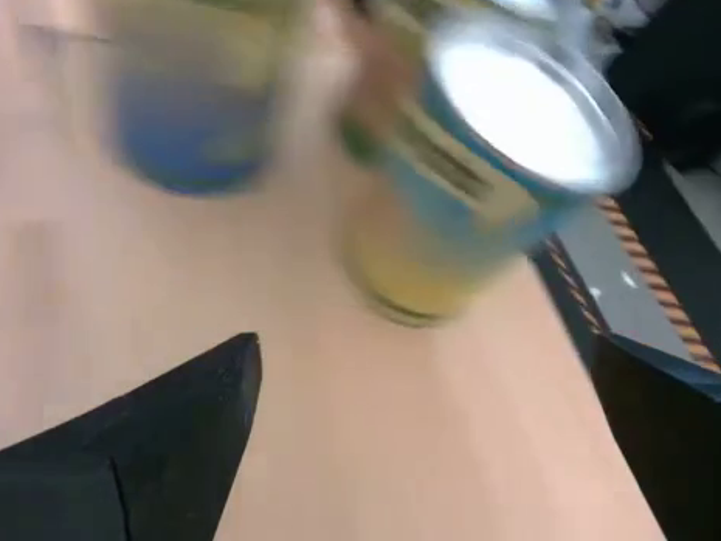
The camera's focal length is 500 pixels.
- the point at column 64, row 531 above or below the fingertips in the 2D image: below
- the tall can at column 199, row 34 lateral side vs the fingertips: left
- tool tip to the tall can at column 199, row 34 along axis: 5.8 centimeters
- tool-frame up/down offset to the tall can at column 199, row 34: 6.7 centimeters up
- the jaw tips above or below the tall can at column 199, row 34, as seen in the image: below
